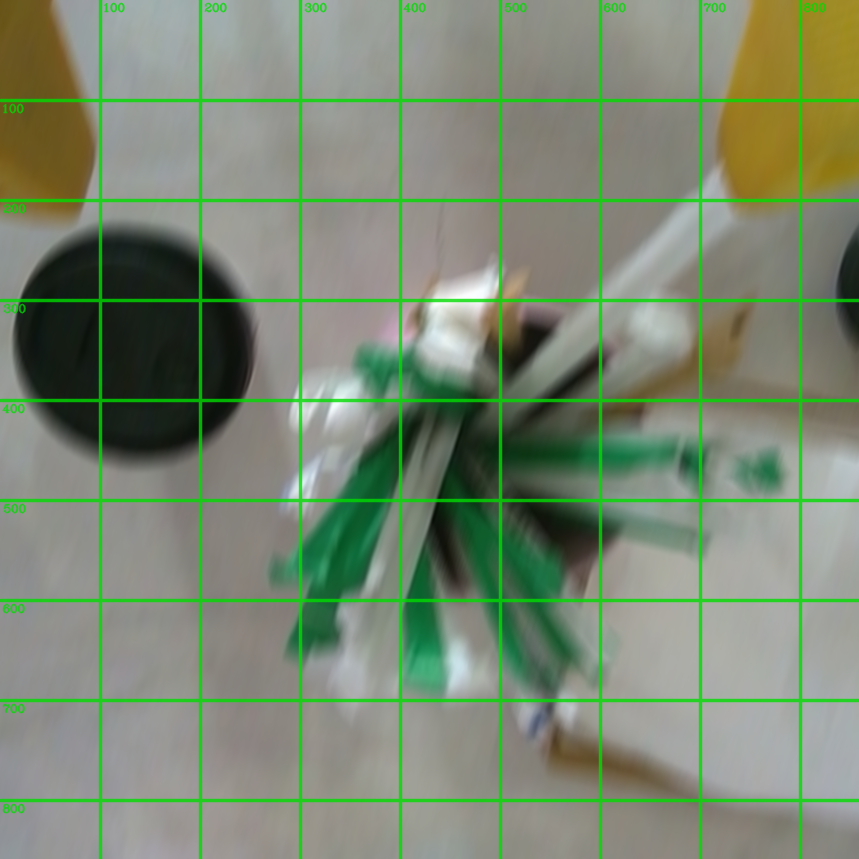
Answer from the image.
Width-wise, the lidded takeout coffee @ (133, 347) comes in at three inches.
